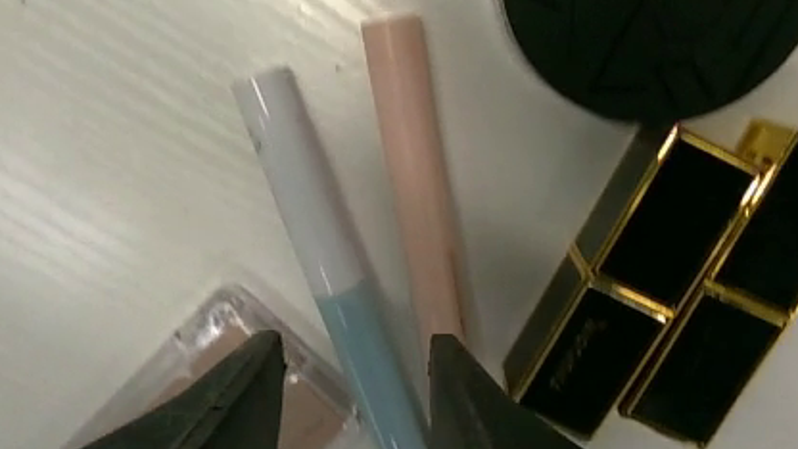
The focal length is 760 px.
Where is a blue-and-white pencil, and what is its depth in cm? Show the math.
Position in the image: (319, 258)
Edge pixels: (316, 308), (377, 284)
Size in the image = sqrt((377 - 316)**2 + (308 - 284)**2) = 66 px
Real size ~ 1.6 cm
Depth = focal length * real size / size in the image = 760 * 1.6 / 66 = 18.4 cm
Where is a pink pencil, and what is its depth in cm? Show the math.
Position in the image: (411, 162)
Edge pixels: (392, 183), (447, 174)
Size in the image = sqrt((447 - 392)**2 + (183 - 174)**2) = 56 px
Real size ~ 1.3 cm
Depth = focal length * real size / size in the image = 760 * 1.3 / 56 = 17.6 cm
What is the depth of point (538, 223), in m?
0.185
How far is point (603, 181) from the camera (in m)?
0.181
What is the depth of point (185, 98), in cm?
18.2
